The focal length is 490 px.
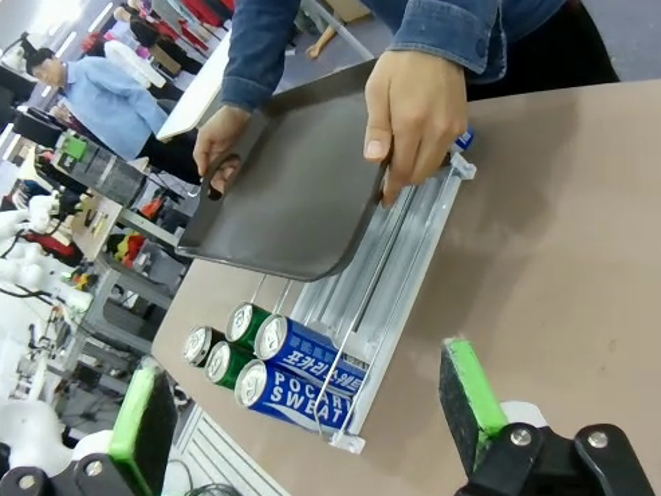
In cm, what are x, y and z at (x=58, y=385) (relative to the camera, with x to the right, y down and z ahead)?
(-177.5, 90.8, 277.3)

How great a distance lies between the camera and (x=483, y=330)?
1.583ft

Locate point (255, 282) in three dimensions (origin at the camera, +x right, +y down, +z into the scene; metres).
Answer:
(-0.135, 0.062, 0.876)

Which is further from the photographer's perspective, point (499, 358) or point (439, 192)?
point (439, 192)

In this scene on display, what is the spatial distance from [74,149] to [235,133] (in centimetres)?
25.5

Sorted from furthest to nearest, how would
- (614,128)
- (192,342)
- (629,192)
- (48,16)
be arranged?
(48,16) → (192,342) → (614,128) → (629,192)

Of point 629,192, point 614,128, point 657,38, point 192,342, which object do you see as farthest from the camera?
point 657,38

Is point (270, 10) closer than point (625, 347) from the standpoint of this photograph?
No

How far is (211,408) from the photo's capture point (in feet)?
2.565

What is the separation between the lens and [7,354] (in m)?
2.434

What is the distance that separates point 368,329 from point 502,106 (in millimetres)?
346

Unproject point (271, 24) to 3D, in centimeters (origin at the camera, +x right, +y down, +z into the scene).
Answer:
(-9.4, -35.0, 71.1)

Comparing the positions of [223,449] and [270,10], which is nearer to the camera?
[270,10]

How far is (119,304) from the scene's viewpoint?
299.2 cm

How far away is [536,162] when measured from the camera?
0.530 metres

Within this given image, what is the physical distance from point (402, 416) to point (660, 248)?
0.313 metres

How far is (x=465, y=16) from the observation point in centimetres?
38.5

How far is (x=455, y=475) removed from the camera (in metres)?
0.422

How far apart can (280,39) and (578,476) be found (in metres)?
0.762

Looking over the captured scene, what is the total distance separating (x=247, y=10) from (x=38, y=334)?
269.3cm

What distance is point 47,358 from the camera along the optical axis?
2346mm

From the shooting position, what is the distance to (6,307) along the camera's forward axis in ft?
8.646

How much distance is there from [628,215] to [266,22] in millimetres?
587
